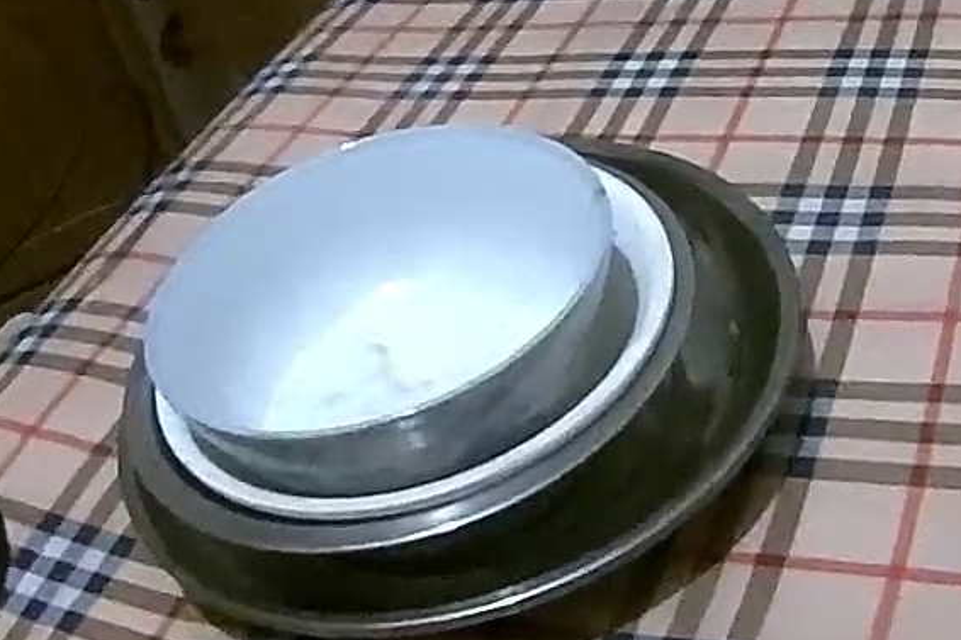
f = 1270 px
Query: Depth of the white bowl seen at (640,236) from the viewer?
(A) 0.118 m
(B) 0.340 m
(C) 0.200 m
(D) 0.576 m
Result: B
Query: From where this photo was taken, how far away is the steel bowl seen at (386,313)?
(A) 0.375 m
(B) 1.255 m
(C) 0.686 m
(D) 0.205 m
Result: A
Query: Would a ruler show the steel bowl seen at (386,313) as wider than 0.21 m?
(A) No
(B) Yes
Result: A
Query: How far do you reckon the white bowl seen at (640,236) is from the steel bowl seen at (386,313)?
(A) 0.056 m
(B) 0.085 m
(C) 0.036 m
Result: B
